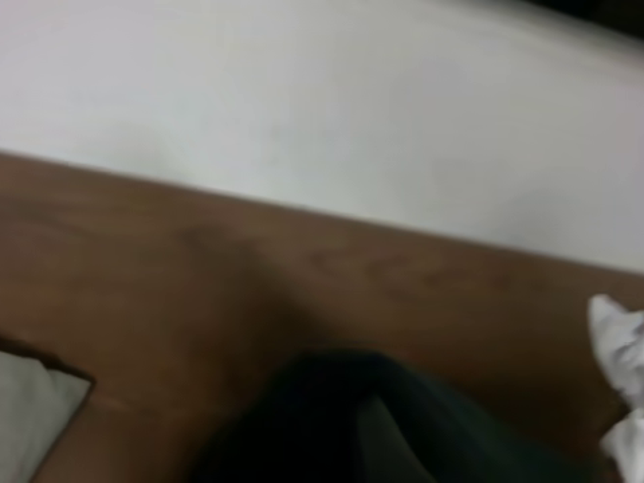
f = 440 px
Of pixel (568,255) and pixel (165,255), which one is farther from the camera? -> Pixel (568,255)
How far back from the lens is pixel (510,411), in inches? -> Roughly 24.1 in
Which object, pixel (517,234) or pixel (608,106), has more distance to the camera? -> Pixel (517,234)
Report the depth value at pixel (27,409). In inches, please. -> Roughly 16.4 in
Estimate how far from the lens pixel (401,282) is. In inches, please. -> Roughly 27.7 in
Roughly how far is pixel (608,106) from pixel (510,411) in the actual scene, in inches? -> Roughly 17.7 in
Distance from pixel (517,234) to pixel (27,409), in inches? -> Roughly 30.3 in
